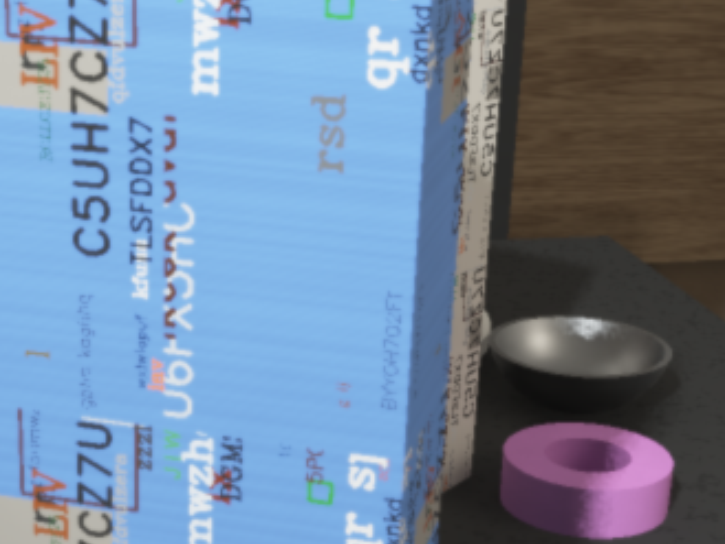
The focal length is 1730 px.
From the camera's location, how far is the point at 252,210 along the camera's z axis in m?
0.37

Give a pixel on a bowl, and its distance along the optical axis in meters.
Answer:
(578, 355), 0.772 meters

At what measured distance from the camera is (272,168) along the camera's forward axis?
36.5cm

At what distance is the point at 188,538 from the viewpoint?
0.40 meters

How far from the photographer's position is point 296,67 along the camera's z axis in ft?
1.18

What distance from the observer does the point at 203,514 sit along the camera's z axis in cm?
39.3
